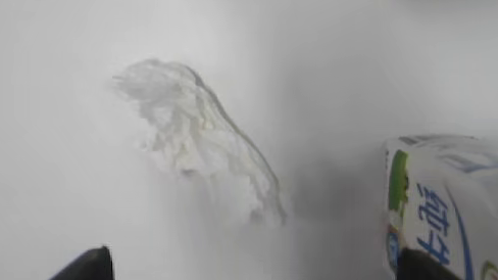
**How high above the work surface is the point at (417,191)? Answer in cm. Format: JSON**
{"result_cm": 4.2}

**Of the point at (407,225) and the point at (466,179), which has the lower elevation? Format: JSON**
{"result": "point at (407,225)"}

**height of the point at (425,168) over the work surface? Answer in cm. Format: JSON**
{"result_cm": 4.7}

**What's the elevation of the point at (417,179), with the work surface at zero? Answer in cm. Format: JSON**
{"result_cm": 4.1}

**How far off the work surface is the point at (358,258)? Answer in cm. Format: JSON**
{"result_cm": 0.0}

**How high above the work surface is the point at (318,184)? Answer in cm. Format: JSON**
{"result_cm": 0.0}

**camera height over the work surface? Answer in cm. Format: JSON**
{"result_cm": 23.1}

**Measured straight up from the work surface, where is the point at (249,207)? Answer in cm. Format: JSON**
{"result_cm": 3.1}

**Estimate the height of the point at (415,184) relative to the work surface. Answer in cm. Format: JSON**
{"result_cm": 3.9}

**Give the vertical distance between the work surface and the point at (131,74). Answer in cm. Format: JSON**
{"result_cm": 1.9}

